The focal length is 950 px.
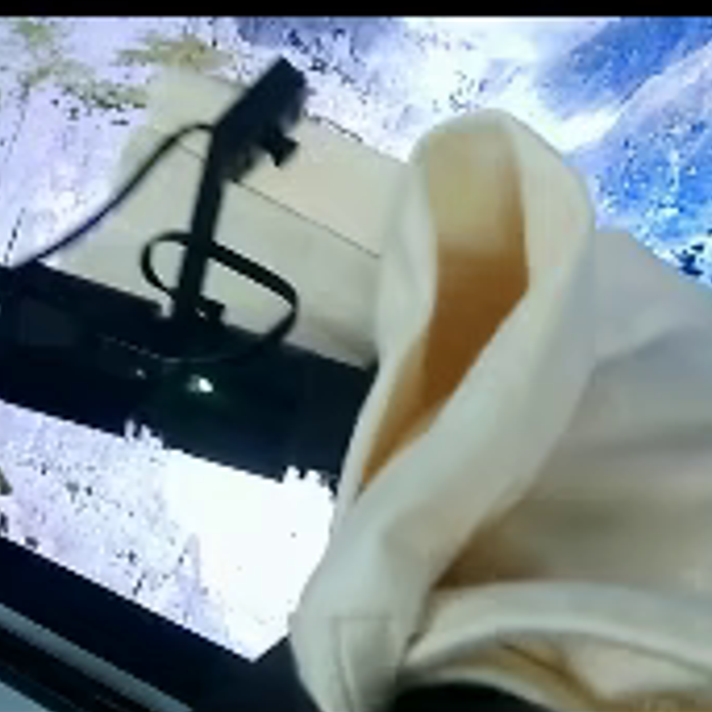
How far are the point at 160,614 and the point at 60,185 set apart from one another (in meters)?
0.308

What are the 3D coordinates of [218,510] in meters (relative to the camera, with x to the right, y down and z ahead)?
(-0.084, 0.094, 0.574)

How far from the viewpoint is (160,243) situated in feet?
2.065

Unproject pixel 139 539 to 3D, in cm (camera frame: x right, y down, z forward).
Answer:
(-13.7, 11.6, 59.2)

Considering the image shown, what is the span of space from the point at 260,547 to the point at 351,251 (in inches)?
7.19

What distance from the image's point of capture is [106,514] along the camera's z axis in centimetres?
60.5

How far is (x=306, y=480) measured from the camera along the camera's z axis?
1.827 feet

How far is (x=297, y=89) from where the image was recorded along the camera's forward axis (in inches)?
24.13

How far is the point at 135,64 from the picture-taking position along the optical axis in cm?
66.8

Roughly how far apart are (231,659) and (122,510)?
121 mm

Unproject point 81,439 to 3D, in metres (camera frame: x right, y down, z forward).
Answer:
(-0.182, 0.055, 0.623)

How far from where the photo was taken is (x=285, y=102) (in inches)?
24.11

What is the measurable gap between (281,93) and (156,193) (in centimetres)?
10.6

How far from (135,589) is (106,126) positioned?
317 millimetres

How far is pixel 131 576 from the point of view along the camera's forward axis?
589 millimetres

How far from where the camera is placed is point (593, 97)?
54.5 cm

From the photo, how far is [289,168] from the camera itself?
23.46 inches

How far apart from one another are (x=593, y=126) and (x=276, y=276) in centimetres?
19.7
